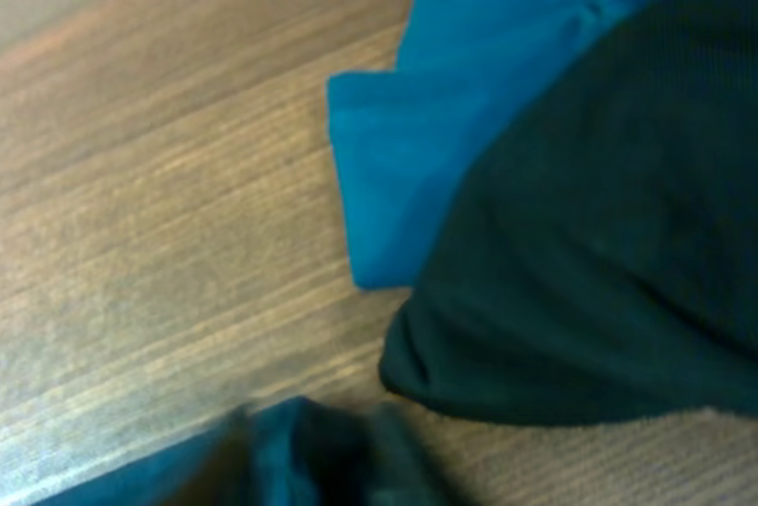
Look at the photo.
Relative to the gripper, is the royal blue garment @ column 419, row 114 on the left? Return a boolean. False
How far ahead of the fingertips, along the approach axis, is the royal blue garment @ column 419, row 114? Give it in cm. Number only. 8.1
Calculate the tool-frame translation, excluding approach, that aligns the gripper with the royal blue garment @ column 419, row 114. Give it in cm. right: 3.0, up: 5.0
